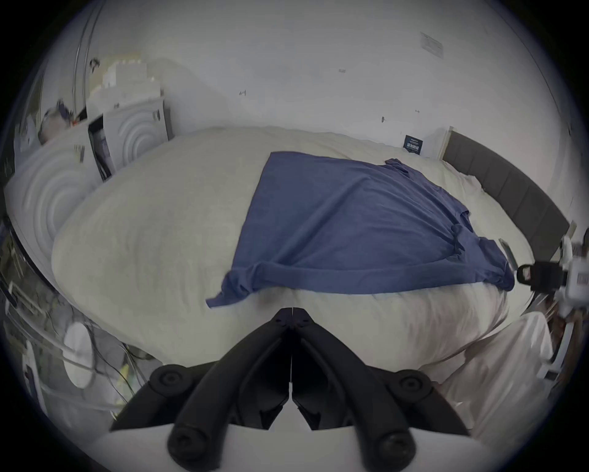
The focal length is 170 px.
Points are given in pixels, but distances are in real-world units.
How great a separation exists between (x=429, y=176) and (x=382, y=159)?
0.23 metres

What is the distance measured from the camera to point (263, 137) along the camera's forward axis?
727mm

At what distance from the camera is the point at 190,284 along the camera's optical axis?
7.56 inches

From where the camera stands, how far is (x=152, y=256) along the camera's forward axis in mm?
213

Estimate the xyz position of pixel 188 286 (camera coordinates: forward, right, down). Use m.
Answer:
(0.190, -0.136, 0.064)

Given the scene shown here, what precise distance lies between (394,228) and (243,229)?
268mm

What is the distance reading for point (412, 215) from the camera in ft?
1.08

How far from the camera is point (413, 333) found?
6.62 inches

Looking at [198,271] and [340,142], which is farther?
[340,142]

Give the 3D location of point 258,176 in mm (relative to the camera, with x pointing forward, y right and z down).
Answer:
(404, -90, -146)

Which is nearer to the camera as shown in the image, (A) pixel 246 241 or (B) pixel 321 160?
(A) pixel 246 241

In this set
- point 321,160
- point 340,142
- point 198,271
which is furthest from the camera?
point 340,142

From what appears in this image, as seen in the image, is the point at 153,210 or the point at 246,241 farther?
the point at 153,210

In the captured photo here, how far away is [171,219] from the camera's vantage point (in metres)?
0.28

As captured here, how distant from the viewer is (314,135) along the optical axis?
2.737ft

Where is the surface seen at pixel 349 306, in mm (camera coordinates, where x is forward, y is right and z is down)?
(195, 67, 85)

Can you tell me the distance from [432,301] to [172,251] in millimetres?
401

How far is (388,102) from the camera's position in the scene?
857 mm

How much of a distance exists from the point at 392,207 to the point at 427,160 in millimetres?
962

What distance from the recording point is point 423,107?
32.00 inches

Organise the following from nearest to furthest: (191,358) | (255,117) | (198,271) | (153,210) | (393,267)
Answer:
1. (191,358)
2. (198,271)
3. (393,267)
4. (153,210)
5. (255,117)

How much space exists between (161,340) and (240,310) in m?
0.11

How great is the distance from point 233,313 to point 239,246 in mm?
98
